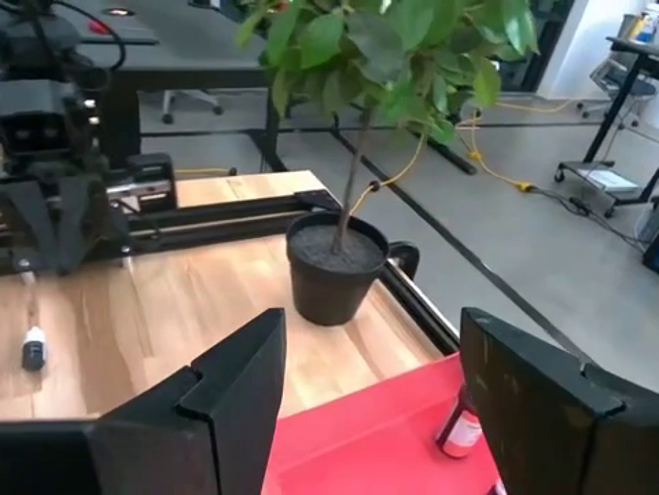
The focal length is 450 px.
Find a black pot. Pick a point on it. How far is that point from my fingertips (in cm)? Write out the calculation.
Where the fingertips would meet: at (378, 324), depth ≈ 10.9 cm
Black pot: at (338, 268), depth ≈ 49.4 cm
Forward = object depth - fingertip depth = 49.4 - 10.9 = 38.5 cm
Right of the fingertips ≈ -0.7 cm
Down from the fingertips ≈ 0.3 cm
Distance = √(forward² + right² + down²) = √(38.5² + (-0.7)² + 0.3²) = 38.5 cm
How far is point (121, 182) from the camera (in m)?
0.382
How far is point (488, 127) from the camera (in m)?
3.843
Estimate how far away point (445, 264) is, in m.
2.106
